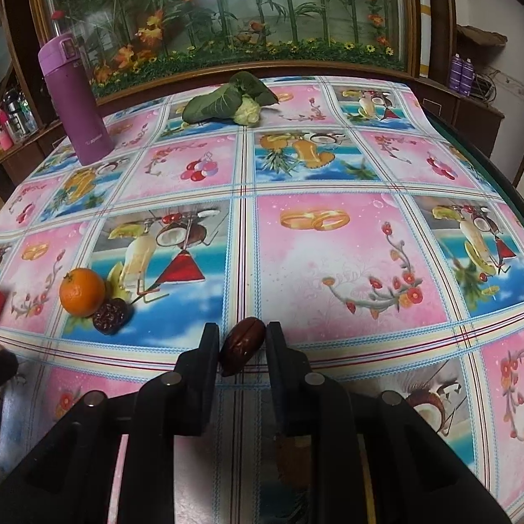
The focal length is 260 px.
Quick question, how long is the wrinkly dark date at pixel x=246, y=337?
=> 3.1 cm.
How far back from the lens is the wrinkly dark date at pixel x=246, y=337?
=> 11.7 cm.
